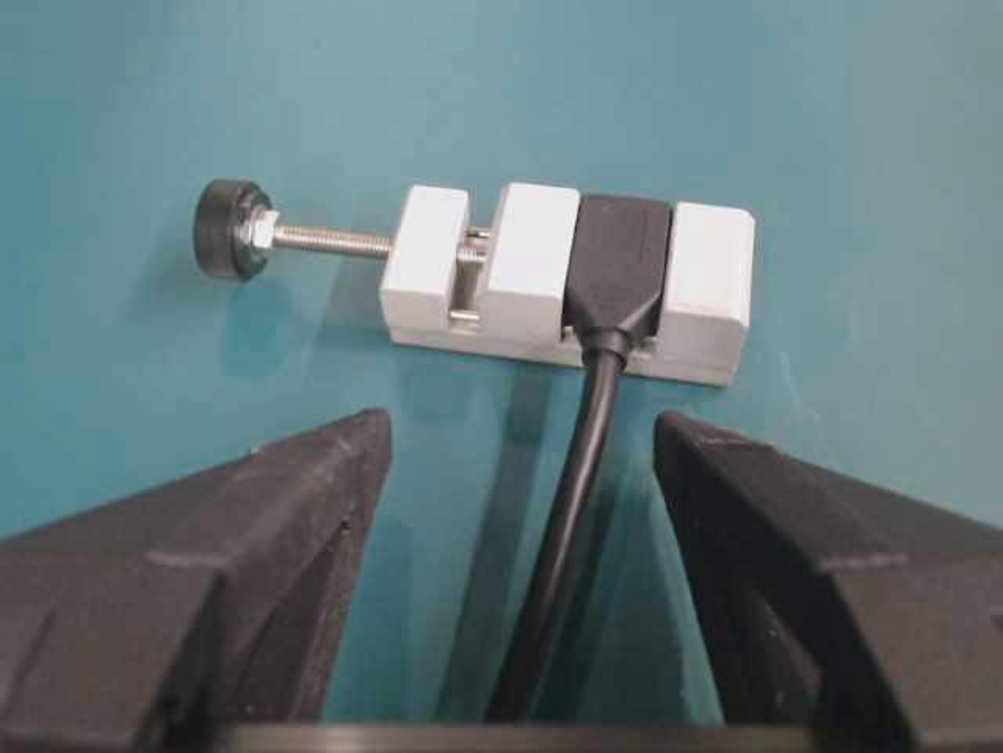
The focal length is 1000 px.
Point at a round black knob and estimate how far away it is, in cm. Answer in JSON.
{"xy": [228, 204], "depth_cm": 18.1}
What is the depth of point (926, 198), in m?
0.210
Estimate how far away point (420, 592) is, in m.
0.170
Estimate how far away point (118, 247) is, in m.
0.211
